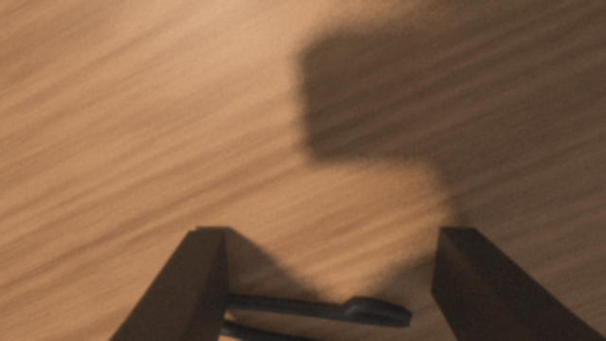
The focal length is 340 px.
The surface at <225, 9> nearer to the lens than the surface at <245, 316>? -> Yes.
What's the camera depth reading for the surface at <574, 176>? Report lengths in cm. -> Roughly 8.6 cm.
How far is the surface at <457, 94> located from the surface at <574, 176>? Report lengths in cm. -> It's about 3.8 cm.
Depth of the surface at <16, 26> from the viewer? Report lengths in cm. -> I'd estimate 7.5 cm.
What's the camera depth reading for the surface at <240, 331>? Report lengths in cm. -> Looks like 9.8 cm.
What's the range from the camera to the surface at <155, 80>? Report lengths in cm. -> Somewhere near 7.9 cm.
